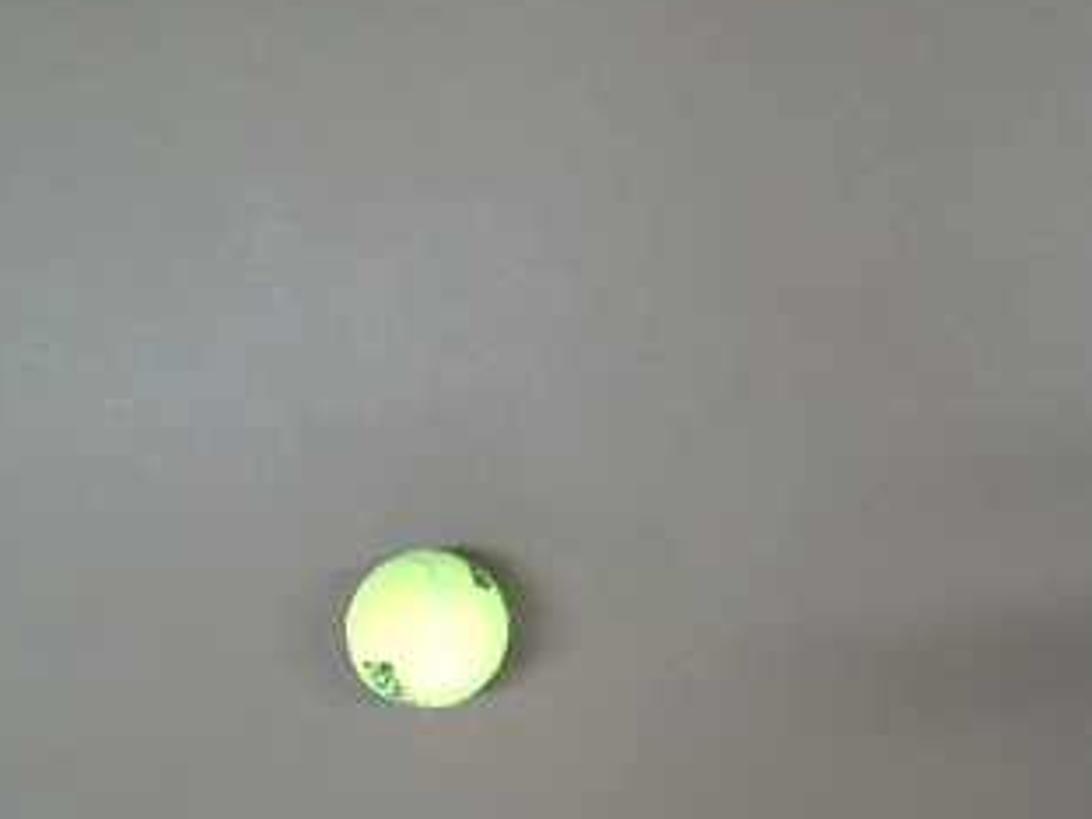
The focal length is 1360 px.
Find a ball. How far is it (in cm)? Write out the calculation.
Location: (425, 631)
Opposite edges: (348, 628), (509, 628)
Size in the image = 509 − 348 = 161 px
True size ≈ 6.8 cm
Depth = focal length × true size / size in the image = 1360 × 6.8 / 161 = 57.4 cm
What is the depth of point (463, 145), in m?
0.595
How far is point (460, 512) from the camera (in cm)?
61.3
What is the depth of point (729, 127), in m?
0.594
